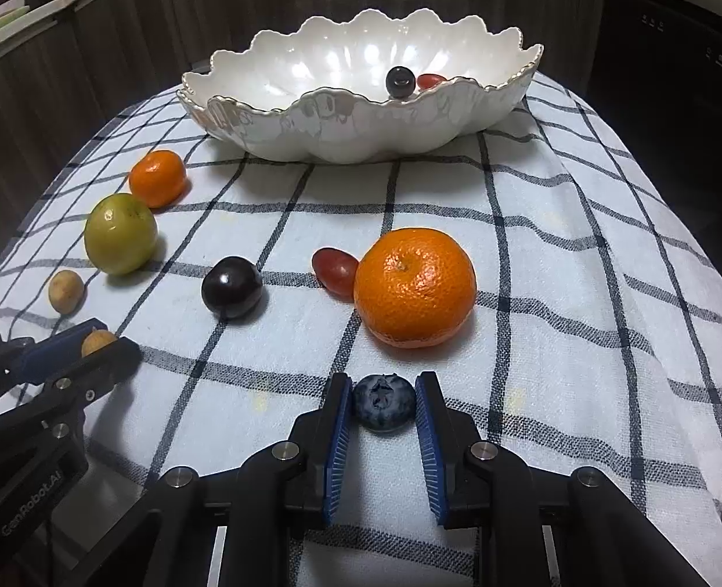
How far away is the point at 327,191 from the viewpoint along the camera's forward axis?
0.212m

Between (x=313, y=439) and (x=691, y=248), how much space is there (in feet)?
0.746

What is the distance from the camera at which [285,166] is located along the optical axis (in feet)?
0.774

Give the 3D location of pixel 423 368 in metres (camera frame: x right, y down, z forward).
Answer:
(0.024, 0.029, 0.134)

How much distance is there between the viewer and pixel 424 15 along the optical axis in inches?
11.59

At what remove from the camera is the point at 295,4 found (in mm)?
589

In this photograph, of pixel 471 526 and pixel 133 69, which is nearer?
pixel 471 526

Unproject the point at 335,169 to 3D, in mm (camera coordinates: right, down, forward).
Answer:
(-17, -82, 226)

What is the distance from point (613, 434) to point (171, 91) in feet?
1.926

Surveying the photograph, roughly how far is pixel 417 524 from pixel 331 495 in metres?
0.049

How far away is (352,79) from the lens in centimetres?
31.9

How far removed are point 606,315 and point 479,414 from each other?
2.84 inches

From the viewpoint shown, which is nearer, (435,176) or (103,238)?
(103,238)

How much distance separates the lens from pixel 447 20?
0.589 metres

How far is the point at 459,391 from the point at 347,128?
5.18 inches

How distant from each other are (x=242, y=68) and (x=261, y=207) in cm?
18.9

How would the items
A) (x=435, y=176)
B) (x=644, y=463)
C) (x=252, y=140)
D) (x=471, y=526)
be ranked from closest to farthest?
1. (x=471, y=526)
2. (x=644, y=463)
3. (x=252, y=140)
4. (x=435, y=176)

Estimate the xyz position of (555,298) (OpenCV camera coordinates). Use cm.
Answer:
(8.6, 0.3, 14.3)

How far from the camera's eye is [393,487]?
108mm

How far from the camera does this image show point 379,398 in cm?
11.4

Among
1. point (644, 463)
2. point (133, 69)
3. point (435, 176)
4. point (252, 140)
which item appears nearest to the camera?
point (644, 463)

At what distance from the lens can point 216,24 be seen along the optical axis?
62.1 cm

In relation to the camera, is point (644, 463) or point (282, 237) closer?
point (644, 463)
